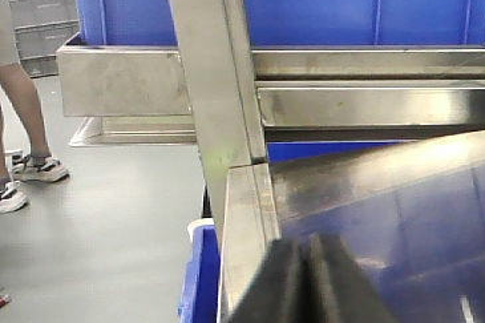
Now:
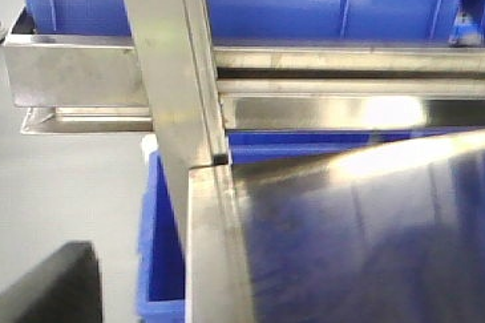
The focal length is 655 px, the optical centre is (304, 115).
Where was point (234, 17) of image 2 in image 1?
[271, 31]
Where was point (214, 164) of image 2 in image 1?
[253, 163]
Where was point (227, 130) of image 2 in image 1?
[266, 132]
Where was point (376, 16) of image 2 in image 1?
[408, 27]
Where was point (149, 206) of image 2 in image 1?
[192, 272]
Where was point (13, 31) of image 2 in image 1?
[67, 45]
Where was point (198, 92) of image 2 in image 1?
[236, 82]
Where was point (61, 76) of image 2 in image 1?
[108, 83]
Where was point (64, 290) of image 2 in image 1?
on the gripper
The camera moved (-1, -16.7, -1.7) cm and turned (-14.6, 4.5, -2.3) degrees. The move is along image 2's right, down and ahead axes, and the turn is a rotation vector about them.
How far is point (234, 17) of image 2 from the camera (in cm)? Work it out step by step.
In image 1: (271, 31)
Lens distortion: small
Without the rotation = (271, 31) rotated by (14.6, -4.5, 2.3) degrees = (222, -152)
Parallax in y = -152 - 17 = -169 px
Pixels from centre = -152 - 115 = -267 px
Depth = (focal length · move down - pixels from centre · move ahead) / parallax = (655 · (-16.7) - (-267) · (-1.7)) / (-169) = (-10938.5 - 453.9) / (-169) = -11392.4 / (-169) = 67.4 cm
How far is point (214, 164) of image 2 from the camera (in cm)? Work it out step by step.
In image 1: (253, 163)
Lens distortion: small
Without the rotation = (253, 163) rotated by (14.6, -4.5, 2.3) degrees = (201, -9)
Parallax in y = -9 - 164 = -173 px
Pixels from centre = -9 - 115 = -124 px
Depth = (focal length · move down - pixels from centre · move ahead) / parallax = (655 · (-16.7) - (-124) · (-1.7)) / (-173) = (-10938.5 - 210.8) / (-173) = -11149.3 / (-173) = 64.4 cm
